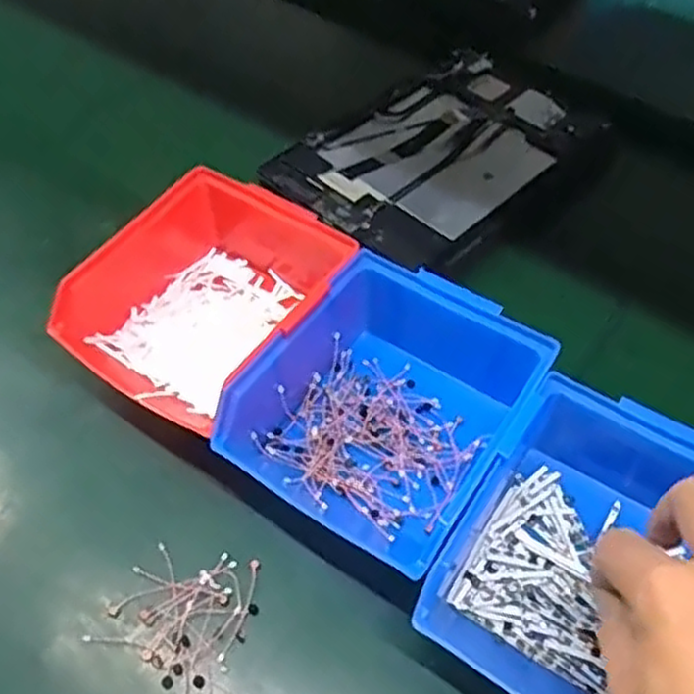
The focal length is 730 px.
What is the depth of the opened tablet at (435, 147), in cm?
54.0
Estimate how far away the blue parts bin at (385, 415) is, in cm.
38.1
